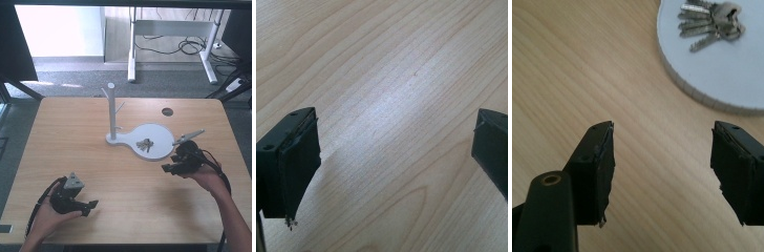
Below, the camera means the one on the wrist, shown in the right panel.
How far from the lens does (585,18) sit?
240 millimetres

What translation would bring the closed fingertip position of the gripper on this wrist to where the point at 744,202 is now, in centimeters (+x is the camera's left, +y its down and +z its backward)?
(-2.3, 1.9, 3.9)

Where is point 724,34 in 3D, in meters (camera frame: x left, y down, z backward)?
(-0.078, -0.082, -0.201)

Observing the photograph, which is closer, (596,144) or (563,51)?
(596,144)

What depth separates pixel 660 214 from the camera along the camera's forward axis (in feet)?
0.568

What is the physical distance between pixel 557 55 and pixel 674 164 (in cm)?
15.6

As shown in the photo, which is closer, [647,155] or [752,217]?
[752,217]

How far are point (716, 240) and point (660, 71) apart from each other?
146 millimetres

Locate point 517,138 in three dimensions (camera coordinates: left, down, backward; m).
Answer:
(0.107, 0.012, -0.205)

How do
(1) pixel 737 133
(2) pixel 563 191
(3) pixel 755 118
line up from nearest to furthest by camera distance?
1. (2) pixel 563 191
2. (1) pixel 737 133
3. (3) pixel 755 118

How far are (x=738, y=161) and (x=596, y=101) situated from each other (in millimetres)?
153

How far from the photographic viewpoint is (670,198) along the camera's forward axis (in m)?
0.176

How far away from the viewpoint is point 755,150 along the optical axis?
7.5 cm

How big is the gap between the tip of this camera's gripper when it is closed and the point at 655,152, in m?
0.077

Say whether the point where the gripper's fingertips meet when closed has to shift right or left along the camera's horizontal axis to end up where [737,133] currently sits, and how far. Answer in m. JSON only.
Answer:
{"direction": "right", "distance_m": 0.027}

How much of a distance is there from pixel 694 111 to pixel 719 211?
0.268 feet

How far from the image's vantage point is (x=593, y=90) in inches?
8.33

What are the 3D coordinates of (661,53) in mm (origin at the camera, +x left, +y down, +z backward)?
(-21, -65, -203)

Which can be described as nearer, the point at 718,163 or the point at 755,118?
the point at 718,163

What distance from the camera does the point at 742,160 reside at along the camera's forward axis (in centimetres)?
7.5

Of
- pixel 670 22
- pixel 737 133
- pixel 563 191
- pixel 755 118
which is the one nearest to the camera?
pixel 563 191

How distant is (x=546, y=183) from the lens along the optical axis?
68mm

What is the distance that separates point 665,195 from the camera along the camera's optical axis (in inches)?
6.96

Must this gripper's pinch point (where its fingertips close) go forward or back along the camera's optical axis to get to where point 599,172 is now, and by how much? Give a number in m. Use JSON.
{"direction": "back", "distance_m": 0.038}

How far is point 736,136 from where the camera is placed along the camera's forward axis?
0.084 meters

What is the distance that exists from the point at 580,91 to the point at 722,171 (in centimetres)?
15.9

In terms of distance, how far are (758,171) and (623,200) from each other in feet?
0.420
